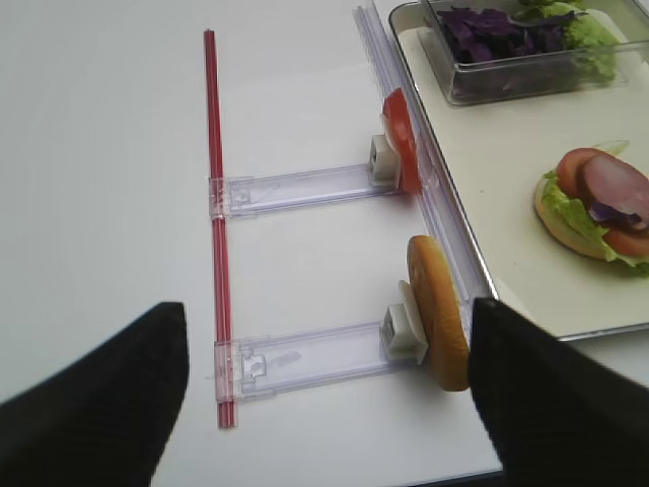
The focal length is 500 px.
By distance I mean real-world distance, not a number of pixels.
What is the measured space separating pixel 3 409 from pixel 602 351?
35.2 cm

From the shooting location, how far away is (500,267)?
1.203 ft

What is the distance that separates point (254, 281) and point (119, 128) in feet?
0.673

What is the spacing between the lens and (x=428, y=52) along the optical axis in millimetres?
499

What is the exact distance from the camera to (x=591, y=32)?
469 mm

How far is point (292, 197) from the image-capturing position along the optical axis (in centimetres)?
40.6

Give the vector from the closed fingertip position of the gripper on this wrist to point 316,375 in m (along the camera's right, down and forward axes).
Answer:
(-0.007, 0.074, 0.204)

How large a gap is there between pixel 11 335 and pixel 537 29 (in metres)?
0.517

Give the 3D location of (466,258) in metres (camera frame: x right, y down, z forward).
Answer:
(0.103, 0.028, 0.364)

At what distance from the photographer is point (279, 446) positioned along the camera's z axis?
30.2 cm

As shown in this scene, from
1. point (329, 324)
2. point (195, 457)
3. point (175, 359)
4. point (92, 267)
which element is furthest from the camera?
point (92, 267)

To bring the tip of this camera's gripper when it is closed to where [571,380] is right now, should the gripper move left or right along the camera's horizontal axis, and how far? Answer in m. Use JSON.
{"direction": "right", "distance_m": 0.038}

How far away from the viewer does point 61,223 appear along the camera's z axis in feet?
1.296

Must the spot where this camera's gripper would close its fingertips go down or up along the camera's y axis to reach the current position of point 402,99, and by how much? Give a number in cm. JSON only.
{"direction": "up", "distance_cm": 12.1}

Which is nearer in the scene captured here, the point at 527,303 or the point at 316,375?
the point at 316,375

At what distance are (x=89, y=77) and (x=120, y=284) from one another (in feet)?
0.783

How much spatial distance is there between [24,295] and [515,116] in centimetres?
42.5

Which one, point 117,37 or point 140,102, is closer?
point 140,102

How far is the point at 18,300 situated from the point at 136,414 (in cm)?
32.6

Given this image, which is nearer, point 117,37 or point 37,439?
point 37,439

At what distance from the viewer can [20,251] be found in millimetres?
382

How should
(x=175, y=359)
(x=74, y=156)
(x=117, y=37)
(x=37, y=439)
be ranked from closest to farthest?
1. (x=37, y=439)
2. (x=175, y=359)
3. (x=74, y=156)
4. (x=117, y=37)

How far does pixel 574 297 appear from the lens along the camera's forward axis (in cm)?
35.3

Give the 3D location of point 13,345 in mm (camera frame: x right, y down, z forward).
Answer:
(-212, 85, 341)

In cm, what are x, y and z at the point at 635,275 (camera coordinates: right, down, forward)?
(22.3, 4.0, 36.1)

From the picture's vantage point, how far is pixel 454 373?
0.871ft

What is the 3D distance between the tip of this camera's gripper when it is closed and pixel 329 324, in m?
0.228
